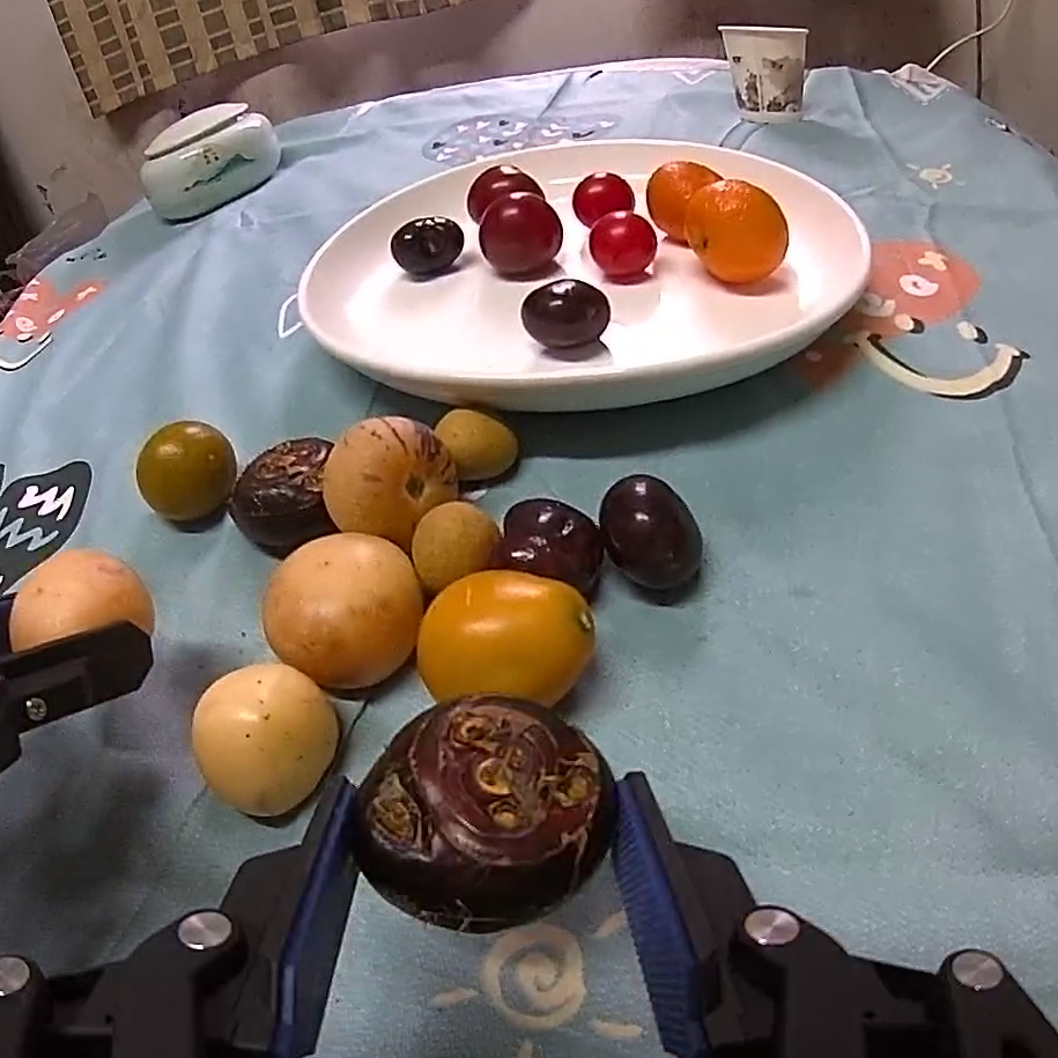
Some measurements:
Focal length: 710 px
**Question:** Would a depth camera at this viewpoint give the dark brown bumpy fruit at (485,811) a lesser depth reading than the paper cup?
[A] no
[B] yes
**Answer:** [B] yes

**Question:** A hand sweeping in sideways from the right side of the frame would come level with which one first, the paper cup or the dark brown bumpy fruit at (485,811)?
[A] the dark brown bumpy fruit
[B] the paper cup
**Answer:** [B] the paper cup

**Question:** Does the pale yellow ball miss out on being the more distant of it and the dark brown bumpy fruit at (485,811) from the lens?
[A] yes
[B] no
**Answer:** [B] no

**Question:** If a waterline drawn on the image rose steadily from its bottom edge, which of the paper cup or the dark brown bumpy fruit at (485,811) would it reach last?
[A] the dark brown bumpy fruit
[B] the paper cup
**Answer:** [B] the paper cup

**Question:** If a tool sweeps the paper cup leftward in the camera image, does the paper cup get closer to the dark brown bumpy fruit at (485,811)?
[A] no
[B] yes
**Answer:** [B] yes

**Question:** Turned upside down by a half turn, would the image show the pale yellow ball in its right half?
[A] no
[B] yes
**Answer:** [B] yes

